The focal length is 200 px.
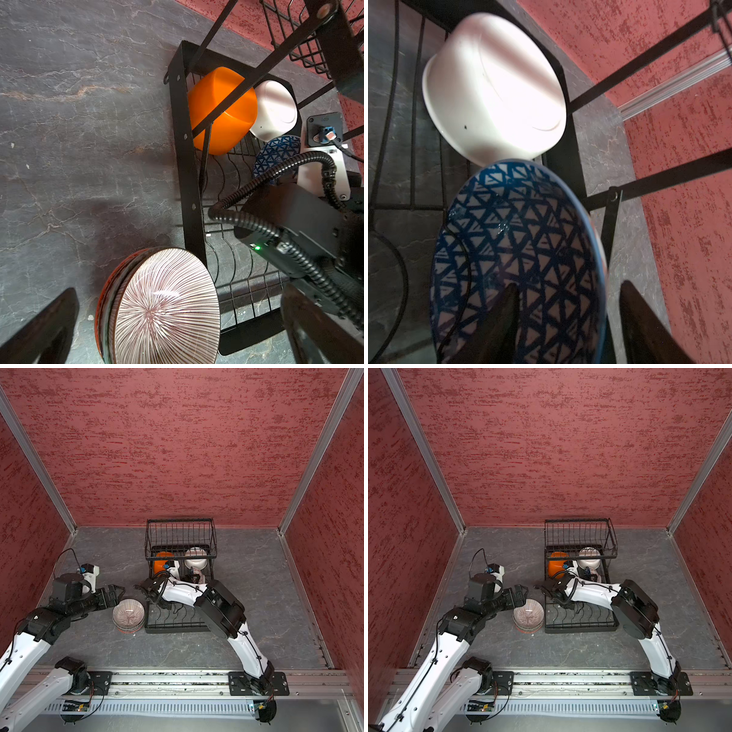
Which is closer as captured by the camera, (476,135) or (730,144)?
(476,135)

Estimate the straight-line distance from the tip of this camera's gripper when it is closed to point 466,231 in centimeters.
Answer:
8.2

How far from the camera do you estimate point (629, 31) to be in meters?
0.42

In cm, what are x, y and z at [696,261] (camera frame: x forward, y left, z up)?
(47.0, -35.8, -18.1)

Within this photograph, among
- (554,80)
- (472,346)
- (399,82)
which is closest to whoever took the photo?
(472,346)

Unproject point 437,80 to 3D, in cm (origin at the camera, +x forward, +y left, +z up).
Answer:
(14.1, 7.4, 6.3)

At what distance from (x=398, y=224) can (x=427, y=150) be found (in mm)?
52

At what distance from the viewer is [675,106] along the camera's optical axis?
56.0 cm

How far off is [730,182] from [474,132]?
22.41 inches

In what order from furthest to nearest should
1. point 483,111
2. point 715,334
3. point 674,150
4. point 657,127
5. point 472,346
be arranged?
point 657,127 > point 674,150 > point 715,334 > point 483,111 > point 472,346

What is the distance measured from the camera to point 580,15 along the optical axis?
0.38m

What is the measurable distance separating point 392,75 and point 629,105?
620 millimetres

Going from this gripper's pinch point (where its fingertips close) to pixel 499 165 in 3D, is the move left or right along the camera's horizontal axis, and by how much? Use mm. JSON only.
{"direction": "left", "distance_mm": 38}

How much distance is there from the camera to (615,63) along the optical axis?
0.49 m

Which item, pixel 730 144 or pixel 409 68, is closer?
pixel 409 68

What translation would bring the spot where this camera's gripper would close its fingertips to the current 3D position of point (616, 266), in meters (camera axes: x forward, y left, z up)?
(0.240, -0.103, -0.082)

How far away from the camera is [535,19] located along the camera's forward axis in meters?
0.38

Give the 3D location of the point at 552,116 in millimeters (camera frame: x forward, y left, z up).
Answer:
(170, -3, 51)

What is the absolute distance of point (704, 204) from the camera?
47.6cm

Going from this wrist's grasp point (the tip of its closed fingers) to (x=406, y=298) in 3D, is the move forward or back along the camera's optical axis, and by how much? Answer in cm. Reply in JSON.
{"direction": "forward", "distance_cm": 3.4}

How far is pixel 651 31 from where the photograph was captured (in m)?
0.42

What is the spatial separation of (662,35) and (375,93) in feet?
1.73

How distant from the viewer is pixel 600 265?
7.8cm

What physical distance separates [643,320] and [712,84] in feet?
2.16

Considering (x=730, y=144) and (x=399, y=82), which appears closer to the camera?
(x=399, y=82)

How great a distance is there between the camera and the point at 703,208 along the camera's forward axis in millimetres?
477

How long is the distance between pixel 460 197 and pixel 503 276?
56mm
